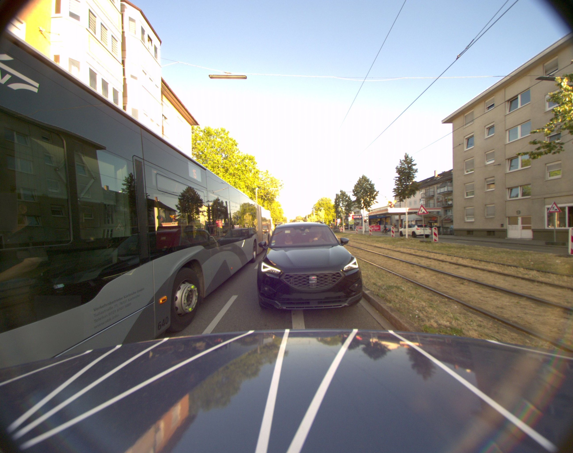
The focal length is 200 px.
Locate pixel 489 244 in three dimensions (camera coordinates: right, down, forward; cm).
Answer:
(1576, 124, 1571)

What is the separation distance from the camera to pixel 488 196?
67.3ft

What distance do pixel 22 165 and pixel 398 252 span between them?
13.4m

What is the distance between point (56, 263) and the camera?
1.52m

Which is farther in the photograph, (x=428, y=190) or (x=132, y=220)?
(x=428, y=190)

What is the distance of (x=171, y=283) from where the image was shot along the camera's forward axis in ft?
9.00

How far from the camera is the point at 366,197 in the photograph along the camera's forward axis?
1026 inches

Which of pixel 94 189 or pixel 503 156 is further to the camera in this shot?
pixel 503 156

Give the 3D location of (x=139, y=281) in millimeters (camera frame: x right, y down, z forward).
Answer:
(-1590, 567, 2155)

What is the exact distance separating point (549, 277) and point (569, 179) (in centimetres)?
1629

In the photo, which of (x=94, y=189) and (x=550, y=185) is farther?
(x=550, y=185)

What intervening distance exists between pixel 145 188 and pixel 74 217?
2.53ft

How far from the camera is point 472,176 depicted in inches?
873

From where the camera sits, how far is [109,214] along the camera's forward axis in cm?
193

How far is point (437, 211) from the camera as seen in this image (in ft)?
158

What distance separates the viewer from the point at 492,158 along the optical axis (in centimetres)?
2013

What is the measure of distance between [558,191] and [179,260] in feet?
83.5

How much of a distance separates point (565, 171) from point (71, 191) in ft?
85.6

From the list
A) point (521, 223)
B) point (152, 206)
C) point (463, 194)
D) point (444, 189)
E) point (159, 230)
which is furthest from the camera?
point (444, 189)

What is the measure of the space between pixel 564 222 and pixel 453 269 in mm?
16824

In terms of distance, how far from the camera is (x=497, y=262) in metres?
8.04

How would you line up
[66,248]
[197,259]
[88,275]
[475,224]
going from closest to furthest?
[66,248]
[88,275]
[197,259]
[475,224]

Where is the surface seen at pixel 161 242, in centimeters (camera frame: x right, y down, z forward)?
(-191, 21, 304)
